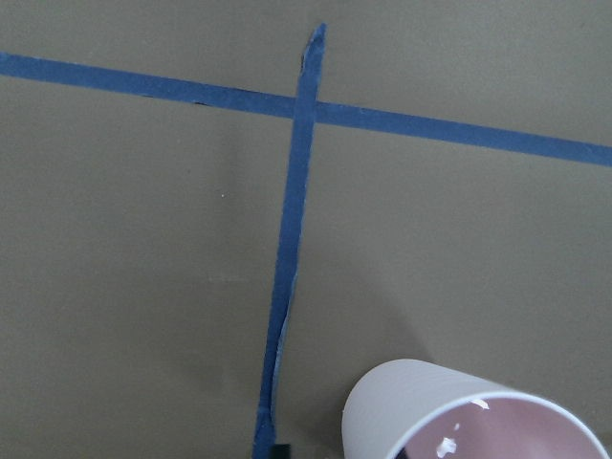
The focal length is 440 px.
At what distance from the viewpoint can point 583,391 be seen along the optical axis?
0.212m

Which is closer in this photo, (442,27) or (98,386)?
(98,386)

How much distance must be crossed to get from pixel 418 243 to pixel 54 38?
0.185 m

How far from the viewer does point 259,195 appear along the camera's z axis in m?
0.199

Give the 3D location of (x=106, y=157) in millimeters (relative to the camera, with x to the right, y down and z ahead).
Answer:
(-87, -32, 193)

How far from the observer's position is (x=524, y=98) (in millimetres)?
215

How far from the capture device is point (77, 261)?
0.190 metres

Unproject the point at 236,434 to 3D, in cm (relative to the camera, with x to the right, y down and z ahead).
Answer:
(-3.1, 8.9, 19.5)

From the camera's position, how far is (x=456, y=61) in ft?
0.694

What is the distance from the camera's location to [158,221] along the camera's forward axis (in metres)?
0.194

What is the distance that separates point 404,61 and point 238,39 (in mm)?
77

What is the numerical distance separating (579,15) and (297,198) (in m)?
0.168

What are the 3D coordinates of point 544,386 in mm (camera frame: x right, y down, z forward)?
(113, 73, 210)

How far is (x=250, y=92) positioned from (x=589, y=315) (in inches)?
7.57

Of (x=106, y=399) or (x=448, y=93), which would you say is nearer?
(x=106, y=399)

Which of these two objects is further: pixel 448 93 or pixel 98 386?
pixel 448 93

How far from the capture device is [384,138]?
206 mm

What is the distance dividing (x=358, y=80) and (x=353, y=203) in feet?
0.187

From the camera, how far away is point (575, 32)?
0.219m

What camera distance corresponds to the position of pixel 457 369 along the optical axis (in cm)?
20.6

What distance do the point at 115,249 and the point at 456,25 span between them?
7.41 inches
